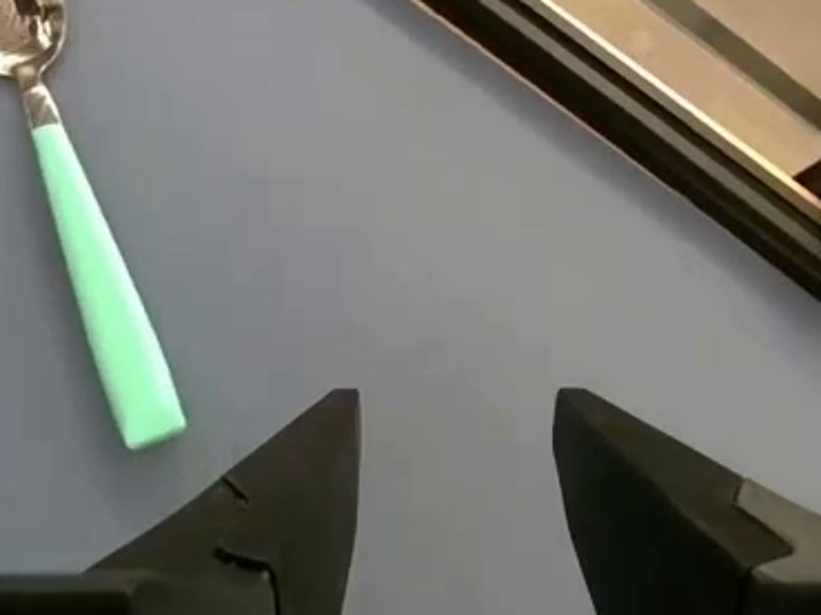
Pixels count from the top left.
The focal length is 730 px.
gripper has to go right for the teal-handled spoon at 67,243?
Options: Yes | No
No
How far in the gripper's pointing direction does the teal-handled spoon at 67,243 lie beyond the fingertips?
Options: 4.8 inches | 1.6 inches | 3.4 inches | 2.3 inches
4.8 inches
